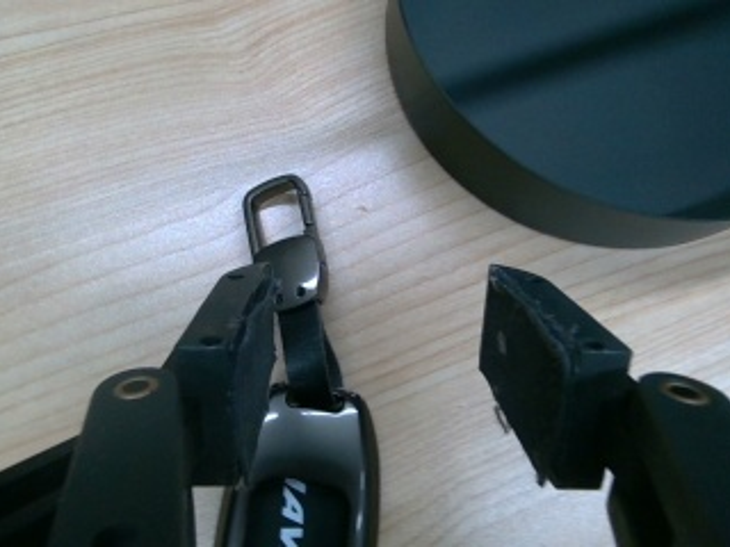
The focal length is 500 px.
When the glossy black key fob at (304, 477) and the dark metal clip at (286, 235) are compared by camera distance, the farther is the dark metal clip.
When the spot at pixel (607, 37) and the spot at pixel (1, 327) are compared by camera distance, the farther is the spot at pixel (607, 37).
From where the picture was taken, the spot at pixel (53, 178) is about 15.3 cm away.
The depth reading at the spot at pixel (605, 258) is 15.9 cm.
